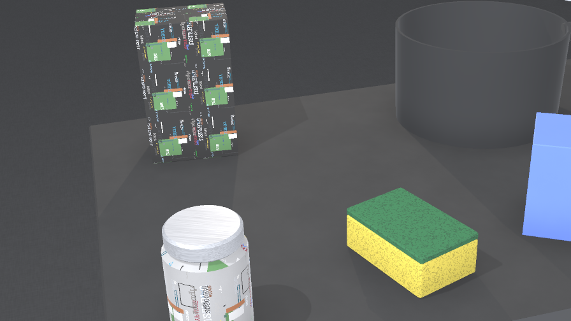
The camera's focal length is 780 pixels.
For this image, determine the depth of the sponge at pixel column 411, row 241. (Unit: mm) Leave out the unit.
645
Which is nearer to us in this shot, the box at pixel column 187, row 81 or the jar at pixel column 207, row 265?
jar
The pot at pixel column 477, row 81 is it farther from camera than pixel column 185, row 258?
yes
